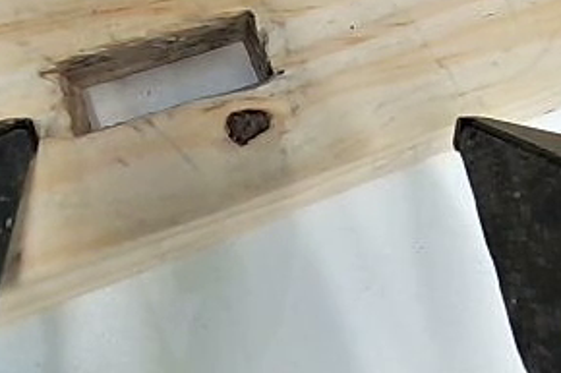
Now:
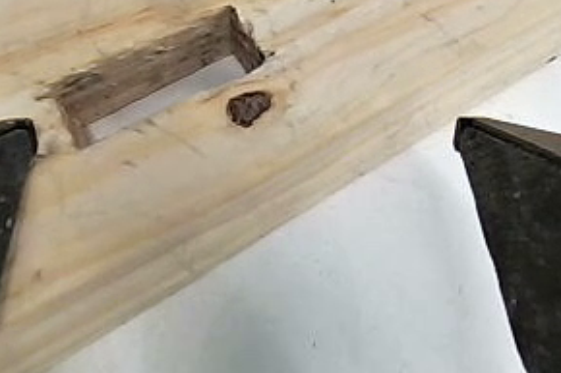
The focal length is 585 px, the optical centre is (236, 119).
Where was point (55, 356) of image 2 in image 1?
out of view
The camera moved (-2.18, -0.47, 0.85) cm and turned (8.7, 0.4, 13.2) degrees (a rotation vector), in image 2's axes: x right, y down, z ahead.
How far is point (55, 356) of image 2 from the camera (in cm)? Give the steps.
In image 1: out of view, so can't triangulate
Estimated depth ≈ 10.1 cm
